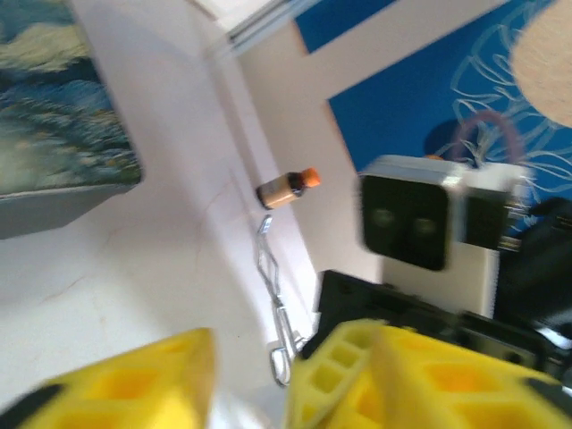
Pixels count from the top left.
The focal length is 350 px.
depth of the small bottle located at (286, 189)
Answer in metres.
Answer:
~0.55m
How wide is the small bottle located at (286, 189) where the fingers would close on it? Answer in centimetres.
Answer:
~4cm
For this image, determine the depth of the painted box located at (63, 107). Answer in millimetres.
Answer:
~206mm
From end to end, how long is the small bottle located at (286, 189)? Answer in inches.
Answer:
~4in
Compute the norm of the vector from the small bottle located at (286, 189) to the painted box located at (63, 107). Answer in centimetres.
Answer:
~37cm
